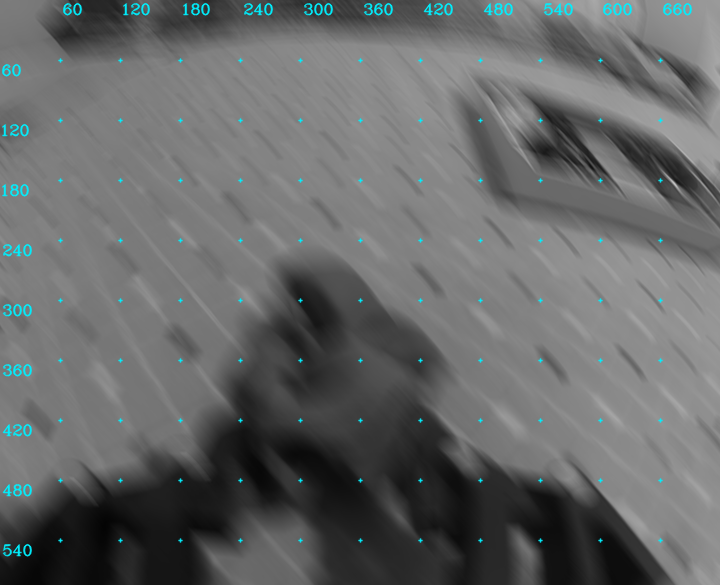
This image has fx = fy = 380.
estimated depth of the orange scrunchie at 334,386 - 9.1 cm.
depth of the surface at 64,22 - 62.9 cm.
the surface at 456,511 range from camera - 6.8 cm.
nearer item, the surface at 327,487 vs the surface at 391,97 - The surface at 327,487.
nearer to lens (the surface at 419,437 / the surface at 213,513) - The surface at 213,513.
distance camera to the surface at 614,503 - 10.9 cm.
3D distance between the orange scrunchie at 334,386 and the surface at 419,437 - 2.5 cm.
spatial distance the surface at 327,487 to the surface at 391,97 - 40.6 cm.
